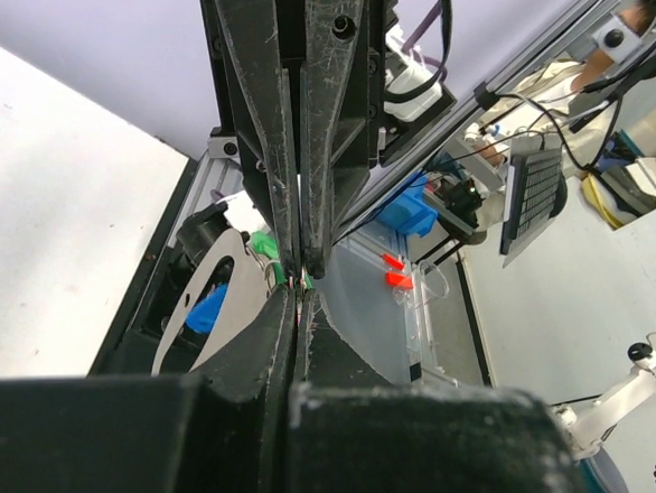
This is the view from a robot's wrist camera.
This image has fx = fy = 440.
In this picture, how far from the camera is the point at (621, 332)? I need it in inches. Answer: 81.3 in.
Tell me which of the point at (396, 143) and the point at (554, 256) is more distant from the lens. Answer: The point at (554, 256).
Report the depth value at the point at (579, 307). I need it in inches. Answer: 89.4 in.
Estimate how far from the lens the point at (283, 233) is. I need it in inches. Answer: 5.1 in.
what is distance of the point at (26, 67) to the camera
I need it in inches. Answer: 25.6 in.
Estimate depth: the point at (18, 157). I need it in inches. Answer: 22.1 in.
